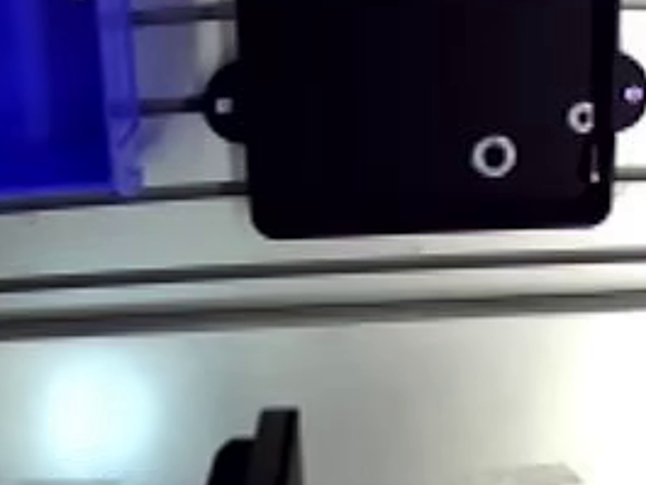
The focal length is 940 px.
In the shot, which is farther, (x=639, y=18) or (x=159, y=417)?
(x=159, y=417)

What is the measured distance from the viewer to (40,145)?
50.2cm

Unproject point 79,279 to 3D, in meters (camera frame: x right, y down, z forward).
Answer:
(-0.145, 0.021, 0.545)

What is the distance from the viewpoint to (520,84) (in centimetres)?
49.2

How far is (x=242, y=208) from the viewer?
526 millimetres

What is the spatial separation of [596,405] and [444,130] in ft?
0.66

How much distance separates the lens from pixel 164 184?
52.2cm

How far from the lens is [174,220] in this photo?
0.53 metres

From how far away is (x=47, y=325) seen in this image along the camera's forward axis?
54.8 cm

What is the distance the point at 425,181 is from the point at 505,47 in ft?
0.28

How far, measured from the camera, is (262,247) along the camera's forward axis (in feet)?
1.75

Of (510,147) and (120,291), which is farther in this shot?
(120,291)

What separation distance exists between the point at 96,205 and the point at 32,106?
6.9 centimetres

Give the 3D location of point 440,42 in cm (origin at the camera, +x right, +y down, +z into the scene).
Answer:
(6.1, -10.6, 48.4)

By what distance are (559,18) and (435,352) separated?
0.677 feet

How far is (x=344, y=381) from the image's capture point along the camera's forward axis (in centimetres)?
55.4

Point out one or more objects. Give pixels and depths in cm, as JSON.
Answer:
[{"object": "bin", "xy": [8, 169], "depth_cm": 47.8}, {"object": "black tray", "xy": [362, 69], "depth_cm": 48.9}]

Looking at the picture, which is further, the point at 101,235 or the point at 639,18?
the point at 101,235
